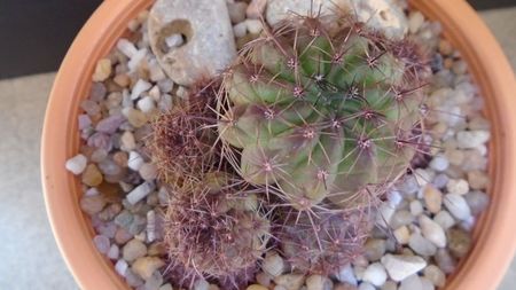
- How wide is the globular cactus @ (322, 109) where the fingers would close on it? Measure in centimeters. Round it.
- About 6 cm.
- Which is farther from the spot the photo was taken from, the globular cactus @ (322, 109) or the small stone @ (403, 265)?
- The small stone.
